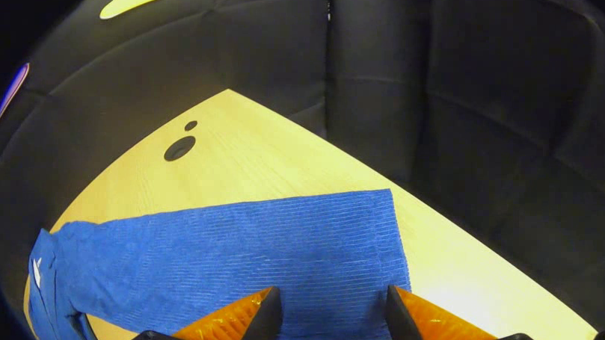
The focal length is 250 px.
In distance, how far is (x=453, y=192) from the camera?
19.96 inches

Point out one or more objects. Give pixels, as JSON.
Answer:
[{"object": "table", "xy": [274, 153]}]

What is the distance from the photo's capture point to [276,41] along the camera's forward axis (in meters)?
0.408

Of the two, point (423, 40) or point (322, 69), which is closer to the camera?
point (423, 40)

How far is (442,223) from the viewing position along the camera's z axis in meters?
0.181

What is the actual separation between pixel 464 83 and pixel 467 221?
394 millimetres

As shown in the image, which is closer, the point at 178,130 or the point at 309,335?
the point at 309,335

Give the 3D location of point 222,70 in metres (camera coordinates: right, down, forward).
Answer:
(-0.146, -0.205, 0.380)

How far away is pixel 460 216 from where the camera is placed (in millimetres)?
514

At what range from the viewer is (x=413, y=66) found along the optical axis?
1.451ft

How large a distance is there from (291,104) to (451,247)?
1.662ft

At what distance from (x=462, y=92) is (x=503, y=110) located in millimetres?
95

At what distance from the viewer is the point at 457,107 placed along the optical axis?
1.332 feet

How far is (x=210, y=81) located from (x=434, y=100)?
44.4 cm

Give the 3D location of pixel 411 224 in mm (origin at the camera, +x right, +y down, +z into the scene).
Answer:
(94, 52, 186)

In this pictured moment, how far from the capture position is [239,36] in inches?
13.59

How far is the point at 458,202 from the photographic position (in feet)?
1.651

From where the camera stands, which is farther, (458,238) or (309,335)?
(458,238)
